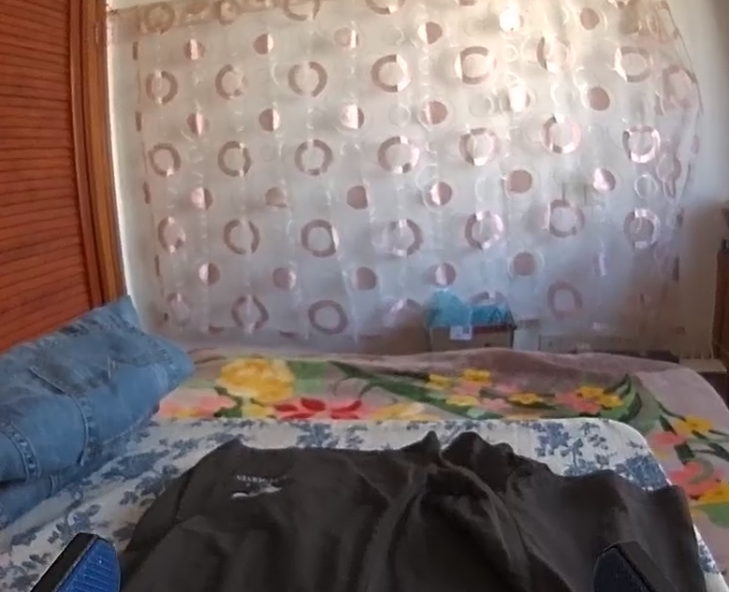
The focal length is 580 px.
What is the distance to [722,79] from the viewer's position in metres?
1.87

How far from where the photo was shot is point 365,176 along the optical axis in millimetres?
2197

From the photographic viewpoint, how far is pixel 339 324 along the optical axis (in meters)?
2.32

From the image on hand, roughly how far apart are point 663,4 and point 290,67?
1501 mm

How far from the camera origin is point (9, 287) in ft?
3.58

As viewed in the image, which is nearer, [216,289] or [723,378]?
[723,378]

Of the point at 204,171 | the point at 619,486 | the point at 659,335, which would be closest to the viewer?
the point at 619,486

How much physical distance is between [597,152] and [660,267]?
1.645 ft

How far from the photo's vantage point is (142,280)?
242.8 cm

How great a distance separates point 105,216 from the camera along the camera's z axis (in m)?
1.48

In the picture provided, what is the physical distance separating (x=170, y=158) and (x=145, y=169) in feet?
0.43

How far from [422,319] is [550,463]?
1.81 meters

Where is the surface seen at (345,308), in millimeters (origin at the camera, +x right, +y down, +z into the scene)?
(-75, 48, 2308)

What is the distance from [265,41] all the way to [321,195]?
68.3 cm

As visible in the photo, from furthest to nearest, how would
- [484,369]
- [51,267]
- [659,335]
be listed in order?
[659,335] > [484,369] > [51,267]

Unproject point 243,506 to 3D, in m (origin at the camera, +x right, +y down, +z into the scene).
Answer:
(-0.091, 0.156, 0.407)

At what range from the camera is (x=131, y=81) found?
2.26 m

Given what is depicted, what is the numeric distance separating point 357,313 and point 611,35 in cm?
150.7

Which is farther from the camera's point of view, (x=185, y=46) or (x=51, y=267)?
(x=185, y=46)

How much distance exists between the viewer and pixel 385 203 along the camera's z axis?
220.7 cm

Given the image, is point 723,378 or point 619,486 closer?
point 619,486

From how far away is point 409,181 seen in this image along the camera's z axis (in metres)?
2.18

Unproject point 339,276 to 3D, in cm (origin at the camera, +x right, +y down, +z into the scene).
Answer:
(-9.9, -7.8, 228.7)
